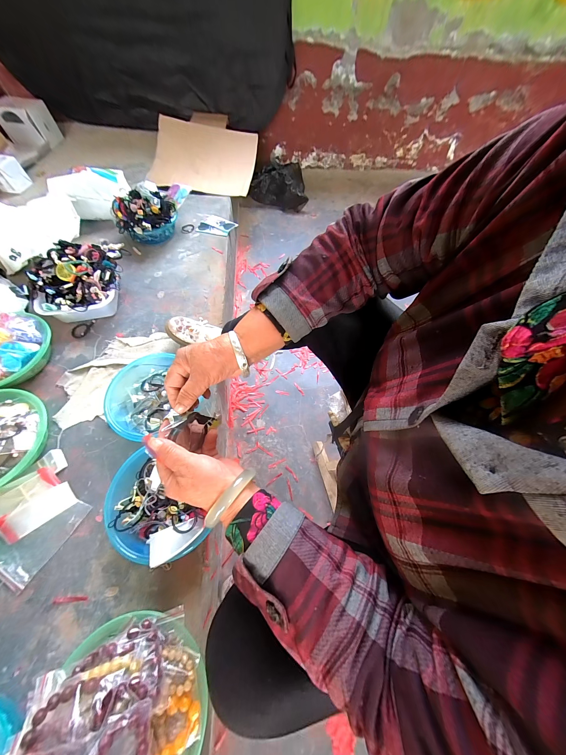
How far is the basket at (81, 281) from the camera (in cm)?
73.8
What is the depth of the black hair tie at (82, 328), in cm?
73.9
